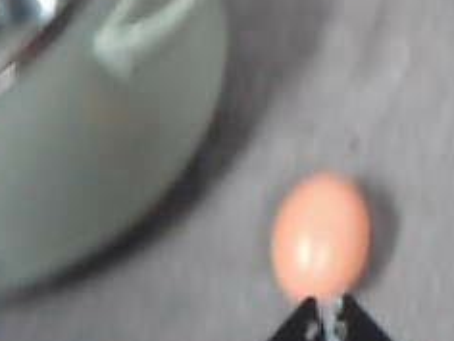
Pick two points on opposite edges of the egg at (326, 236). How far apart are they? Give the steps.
Real size ~ 4.3 cm
Edges: (272, 236), (372, 236)
Size in pixels = 372 - 272 = 100 px
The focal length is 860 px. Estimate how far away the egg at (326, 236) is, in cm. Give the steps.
Depth = focal length * real size / size in pixels = 860 * 4.3 / 100 = 37.0 cm
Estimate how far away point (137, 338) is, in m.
0.402
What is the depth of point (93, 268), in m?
0.427
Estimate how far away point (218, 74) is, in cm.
42.3
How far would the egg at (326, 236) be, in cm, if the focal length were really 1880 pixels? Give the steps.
Depth = focal length * real size / size in pixels = 1880 * 4.3 / 100 = 80.8 cm
